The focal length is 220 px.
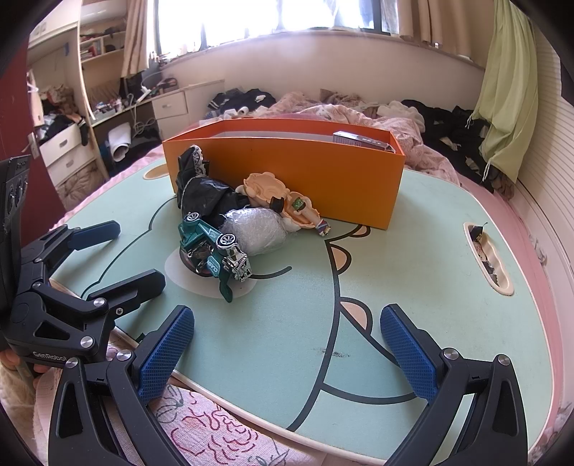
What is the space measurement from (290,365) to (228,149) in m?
0.171

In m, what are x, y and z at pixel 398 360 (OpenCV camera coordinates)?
(0.051, 0.053, 0.081)

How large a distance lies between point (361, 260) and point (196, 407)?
0.135 metres

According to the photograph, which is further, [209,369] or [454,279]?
[454,279]

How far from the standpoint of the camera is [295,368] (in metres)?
0.094

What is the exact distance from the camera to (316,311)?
0.394 ft

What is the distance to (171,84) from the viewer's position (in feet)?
4.393

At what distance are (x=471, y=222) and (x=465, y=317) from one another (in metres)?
0.151

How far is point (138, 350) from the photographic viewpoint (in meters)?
0.064

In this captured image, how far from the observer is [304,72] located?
42.11 inches

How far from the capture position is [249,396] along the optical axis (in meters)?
0.082

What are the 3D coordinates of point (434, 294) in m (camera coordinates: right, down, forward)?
(0.100, 0.035, 0.124)

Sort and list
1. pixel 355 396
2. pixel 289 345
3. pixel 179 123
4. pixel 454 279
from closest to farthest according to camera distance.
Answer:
pixel 355 396 < pixel 289 345 < pixel 454 279 < pixel 179 123

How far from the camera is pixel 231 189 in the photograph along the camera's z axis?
161 mm

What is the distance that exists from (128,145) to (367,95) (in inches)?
68.29

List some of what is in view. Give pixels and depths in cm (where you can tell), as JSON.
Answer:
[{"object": "slot tray", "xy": [490, 255]}, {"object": "small purple box", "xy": [363, 140], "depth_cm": 18.4}, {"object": "beige figure toy", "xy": [279, 198], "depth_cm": 16.4}]

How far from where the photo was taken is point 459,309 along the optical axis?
0.112 meters
